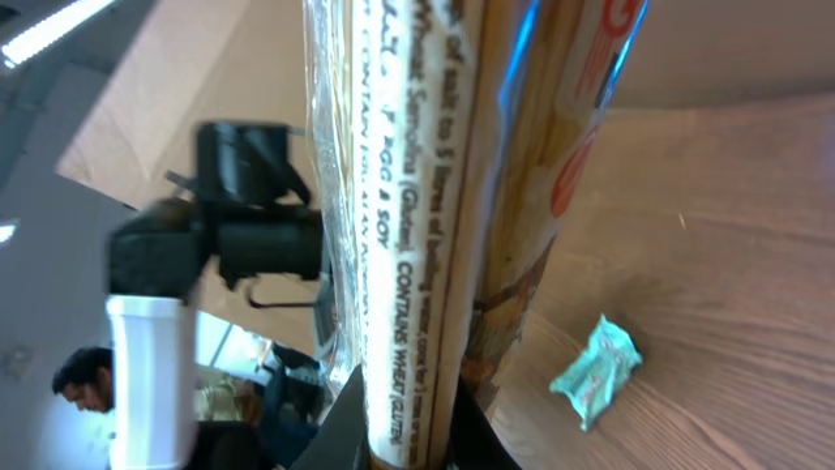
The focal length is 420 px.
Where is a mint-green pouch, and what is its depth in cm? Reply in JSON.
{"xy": [592, 379], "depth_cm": 51.8}
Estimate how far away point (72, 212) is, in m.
3.130
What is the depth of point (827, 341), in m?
0.363
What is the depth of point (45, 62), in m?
2.981
